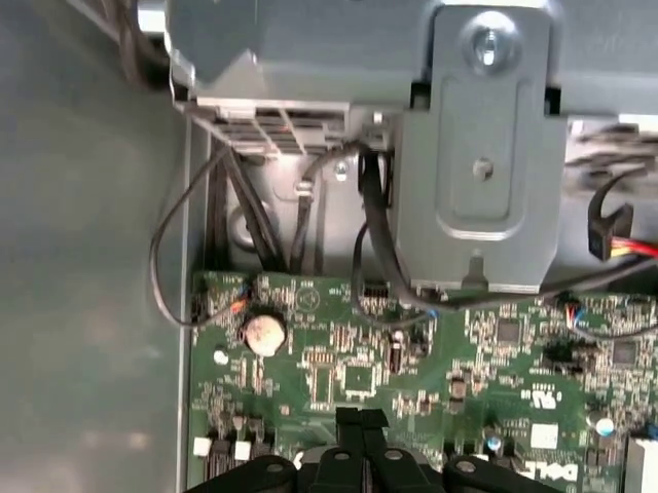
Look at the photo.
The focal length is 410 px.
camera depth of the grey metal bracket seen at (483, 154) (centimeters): 12.0
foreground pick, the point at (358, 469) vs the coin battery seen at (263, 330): point at (358, 469)
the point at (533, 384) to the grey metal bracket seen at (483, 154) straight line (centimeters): 14.0
